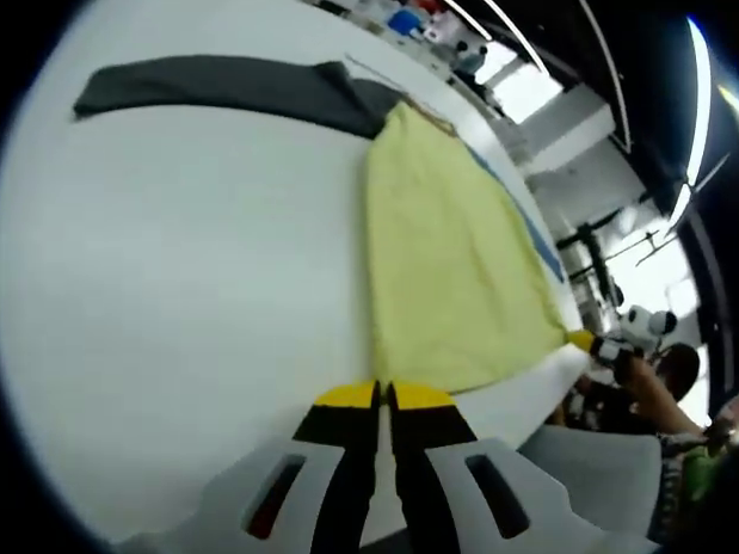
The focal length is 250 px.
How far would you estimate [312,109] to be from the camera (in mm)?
183

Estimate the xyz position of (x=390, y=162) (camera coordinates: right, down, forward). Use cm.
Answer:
(1.8, -9.9, 20.4)

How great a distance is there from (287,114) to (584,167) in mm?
5087

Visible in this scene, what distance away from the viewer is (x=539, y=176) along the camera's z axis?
10.783 ft

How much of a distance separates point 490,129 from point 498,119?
1664 mm

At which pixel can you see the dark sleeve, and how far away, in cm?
(216,86), 13.2 cm

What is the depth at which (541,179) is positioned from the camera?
3.38 metres

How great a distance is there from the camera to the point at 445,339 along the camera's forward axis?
0.16m

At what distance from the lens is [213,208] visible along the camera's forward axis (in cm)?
10.9

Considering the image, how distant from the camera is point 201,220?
103mm

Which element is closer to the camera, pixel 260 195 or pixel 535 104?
pixel 260 195

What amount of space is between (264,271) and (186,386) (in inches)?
2.57

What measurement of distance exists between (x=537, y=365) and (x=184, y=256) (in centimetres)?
34.8

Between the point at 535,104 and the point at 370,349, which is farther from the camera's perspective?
the point at 535,104

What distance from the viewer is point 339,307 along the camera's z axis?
0.13m

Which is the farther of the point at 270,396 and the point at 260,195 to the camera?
the point at 260,195

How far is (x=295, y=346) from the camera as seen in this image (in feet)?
0.36

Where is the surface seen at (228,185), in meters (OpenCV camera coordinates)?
(-0.079, -0.050, 0.119)
